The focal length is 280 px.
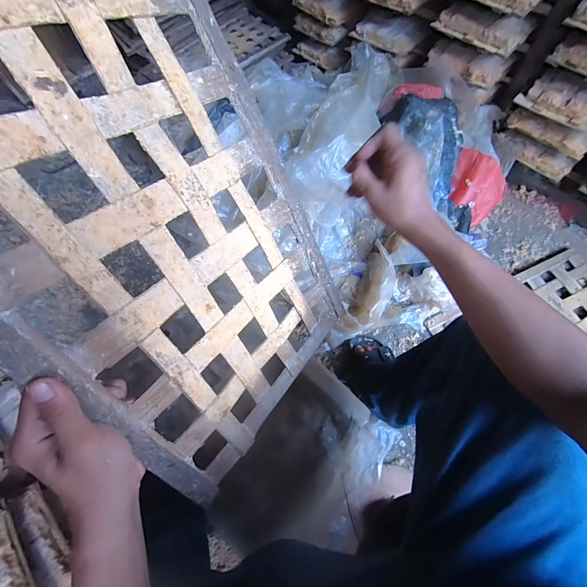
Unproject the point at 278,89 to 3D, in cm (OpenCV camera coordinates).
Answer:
(-4.4, -61.0, 83.0)

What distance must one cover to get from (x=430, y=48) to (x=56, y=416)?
1193 millimetres

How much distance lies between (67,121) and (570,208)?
124.1cm

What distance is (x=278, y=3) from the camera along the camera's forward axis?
44.34 inches

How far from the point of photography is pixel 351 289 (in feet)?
2.826

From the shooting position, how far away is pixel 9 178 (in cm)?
19.4

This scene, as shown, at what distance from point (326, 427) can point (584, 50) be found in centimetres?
103.1

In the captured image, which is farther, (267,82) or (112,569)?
(267,82)

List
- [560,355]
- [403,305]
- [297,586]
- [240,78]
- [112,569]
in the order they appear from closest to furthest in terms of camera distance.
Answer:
[112,569], [560,355], [240,78], [297,586], [403,305]

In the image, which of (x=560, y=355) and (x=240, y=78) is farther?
(x=240, y=78)

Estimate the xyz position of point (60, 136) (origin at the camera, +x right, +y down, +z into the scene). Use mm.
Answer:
(-178, -120, 212)

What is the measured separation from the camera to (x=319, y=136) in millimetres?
769

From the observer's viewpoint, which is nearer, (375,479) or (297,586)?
(297,586)

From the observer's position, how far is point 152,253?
261 millimetres

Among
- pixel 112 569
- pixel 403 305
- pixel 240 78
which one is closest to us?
pixel 112 569

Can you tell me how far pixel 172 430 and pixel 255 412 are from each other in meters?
0.104

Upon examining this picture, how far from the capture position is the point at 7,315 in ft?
0.632

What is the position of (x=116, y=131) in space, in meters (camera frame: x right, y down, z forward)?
(-0.153, -0.140, 0.239)

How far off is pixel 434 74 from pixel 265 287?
92.0cm

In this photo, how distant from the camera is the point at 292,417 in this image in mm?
614

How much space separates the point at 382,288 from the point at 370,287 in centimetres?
5.9

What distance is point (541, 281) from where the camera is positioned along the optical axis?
81.8 centimetres

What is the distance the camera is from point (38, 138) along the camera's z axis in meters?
0.203
